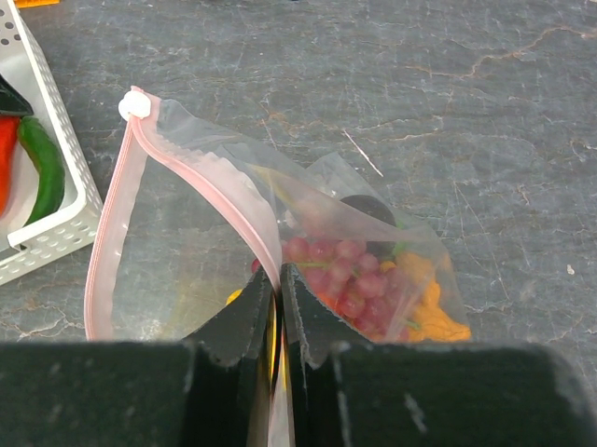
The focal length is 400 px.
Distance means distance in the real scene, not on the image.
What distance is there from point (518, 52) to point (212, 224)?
0.42m

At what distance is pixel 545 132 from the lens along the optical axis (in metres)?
0.45

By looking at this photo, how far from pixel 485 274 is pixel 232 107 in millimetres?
313

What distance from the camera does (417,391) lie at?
32 millimetres

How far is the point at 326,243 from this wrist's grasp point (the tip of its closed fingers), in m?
0.23

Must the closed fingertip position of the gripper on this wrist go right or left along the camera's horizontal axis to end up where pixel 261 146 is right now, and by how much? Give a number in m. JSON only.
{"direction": "left", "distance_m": 0.031}

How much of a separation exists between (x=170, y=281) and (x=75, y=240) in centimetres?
9.3

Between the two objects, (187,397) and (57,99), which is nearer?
(187,397)

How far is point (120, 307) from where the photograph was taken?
1.202 feet

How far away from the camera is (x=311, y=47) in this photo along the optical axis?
481mm

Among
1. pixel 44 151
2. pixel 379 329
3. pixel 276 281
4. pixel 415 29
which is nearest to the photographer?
pixel 276 281

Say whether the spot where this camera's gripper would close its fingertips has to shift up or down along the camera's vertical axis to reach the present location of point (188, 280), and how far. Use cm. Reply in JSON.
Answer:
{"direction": "down", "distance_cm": 3.7}

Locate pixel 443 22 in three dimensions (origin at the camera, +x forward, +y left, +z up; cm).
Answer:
(50.5, -17.9, 24.9)

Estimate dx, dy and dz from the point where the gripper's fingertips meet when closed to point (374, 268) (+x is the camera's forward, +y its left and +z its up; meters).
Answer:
(0.225, -0.077, -0.024)

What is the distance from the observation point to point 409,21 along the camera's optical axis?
1.652 ft

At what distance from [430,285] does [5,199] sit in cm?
41.4

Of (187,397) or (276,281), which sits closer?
(187,397)

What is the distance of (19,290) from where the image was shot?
14.27 inches

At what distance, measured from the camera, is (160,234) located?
0.39 m

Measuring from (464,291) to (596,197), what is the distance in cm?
18.3

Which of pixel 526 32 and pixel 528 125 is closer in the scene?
pixel 528 125

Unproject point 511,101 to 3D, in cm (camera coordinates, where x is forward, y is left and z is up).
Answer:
(46.6, -24.2, 13.9)

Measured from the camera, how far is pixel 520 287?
0.39 m

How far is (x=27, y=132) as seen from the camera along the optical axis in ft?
1.30

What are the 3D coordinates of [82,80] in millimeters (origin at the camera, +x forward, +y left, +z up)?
(450, 248, 164)

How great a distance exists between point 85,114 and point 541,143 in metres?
0.50

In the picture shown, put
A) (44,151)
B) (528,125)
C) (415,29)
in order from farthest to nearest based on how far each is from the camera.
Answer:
(415,29) > (528,125) > (44,151)
